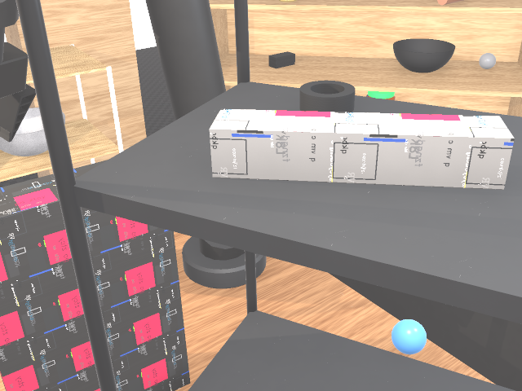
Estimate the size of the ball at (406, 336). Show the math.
Real size ≈ 4.1 cm
Edge pixels: (391, 336), (426, 336)
Size in pixels = 426 - 391 = 35 px
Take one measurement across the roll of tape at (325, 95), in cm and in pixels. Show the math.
Real size ≈ 5.0 cm
Edge pixels: (299, 95), (354, 96)
Size in pixels = √((354 - 299)² + (96 - 95)²) = 55 px
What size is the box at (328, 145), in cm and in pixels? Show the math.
Real size ≈ 20.1 cm
Edge pixels: (211, 140), (511, 153)
Size in pixels = √((511 - 211)² + (153 - 140)²) = 300 px
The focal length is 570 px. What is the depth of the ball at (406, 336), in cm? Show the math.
Distance from the camera = focal length × real size / size in pixels = 570 × 4.1 / 35 = 66.8 cm
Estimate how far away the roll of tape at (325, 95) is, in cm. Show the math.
Distance from the camera = focal length × real size / size in pixels = 570 × 5.0 / 55 = 51.8 cm
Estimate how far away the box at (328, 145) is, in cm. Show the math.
Distance from the camera = focal length × real size / size in pixels = 570 × 20.1 / 300 = 38.2 cm
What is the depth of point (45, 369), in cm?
55.2
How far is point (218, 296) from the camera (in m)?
0.820
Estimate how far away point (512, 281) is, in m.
0.296
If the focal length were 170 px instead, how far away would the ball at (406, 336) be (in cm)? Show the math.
Distance from the camera = focal length × real size / size in pixels = 170 × 4.1 / 35 = 19.9 cm
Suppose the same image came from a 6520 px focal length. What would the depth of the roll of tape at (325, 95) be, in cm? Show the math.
Distance from the camera = focal length × real size / size in pixels = 6520 × 5.0 / 55 = 592.7 cm
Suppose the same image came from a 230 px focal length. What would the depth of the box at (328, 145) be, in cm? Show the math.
Distance from the camera = focal length × real size / size in pixels = 230 × 20.1 / 300 = 15.4 cm
